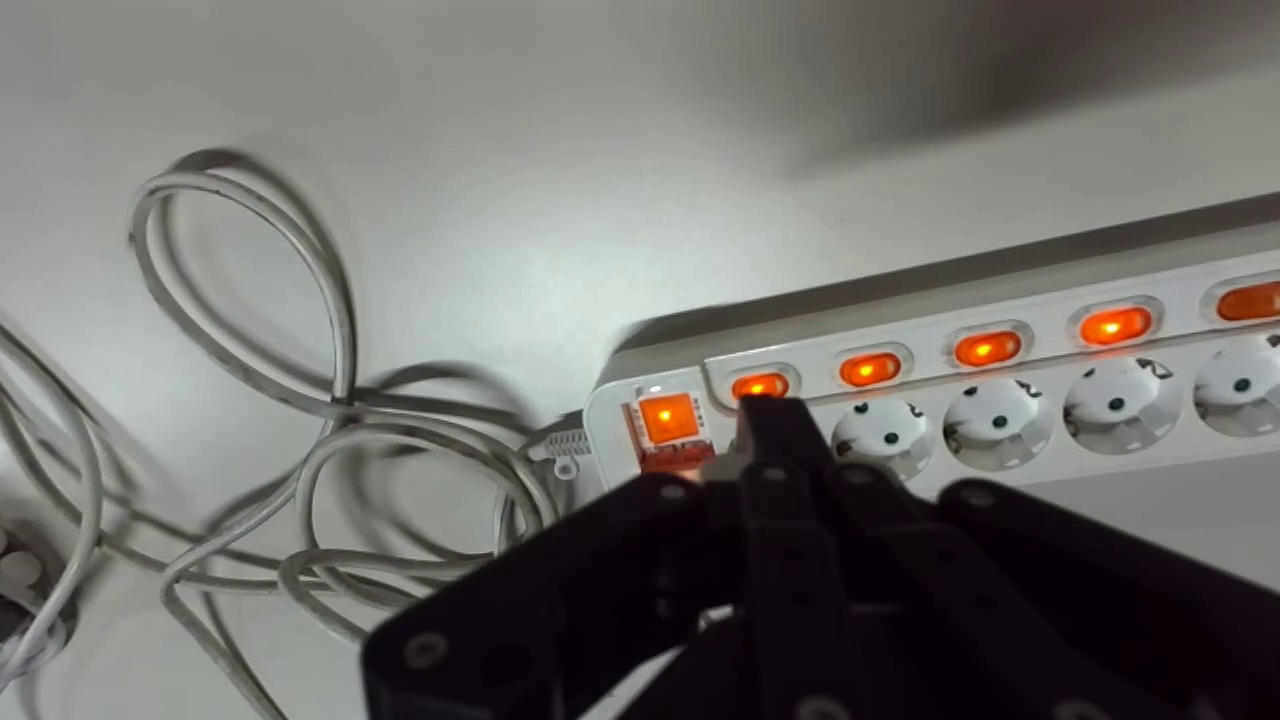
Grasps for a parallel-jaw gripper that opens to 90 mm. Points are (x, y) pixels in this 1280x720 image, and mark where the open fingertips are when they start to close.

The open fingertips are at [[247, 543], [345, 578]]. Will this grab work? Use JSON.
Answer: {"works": false, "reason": "finger_hits_object"}

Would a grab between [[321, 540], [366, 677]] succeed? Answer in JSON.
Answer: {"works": true}

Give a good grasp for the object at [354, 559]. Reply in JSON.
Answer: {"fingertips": [[307, 536], [358, 675]]}

